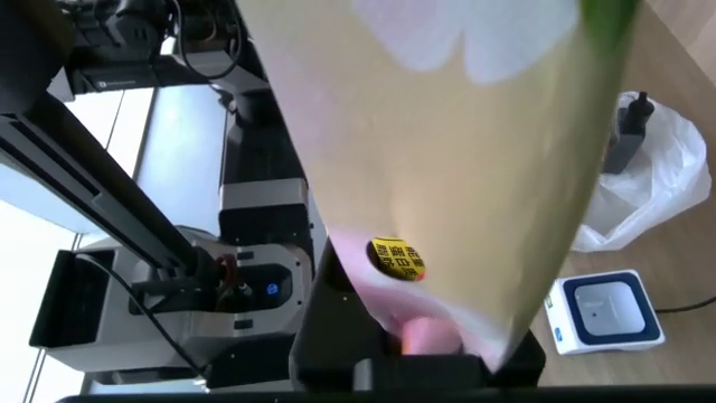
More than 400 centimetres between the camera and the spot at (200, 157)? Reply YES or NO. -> NO
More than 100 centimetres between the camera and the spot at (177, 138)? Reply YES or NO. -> YES
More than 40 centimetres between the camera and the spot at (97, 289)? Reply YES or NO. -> YES
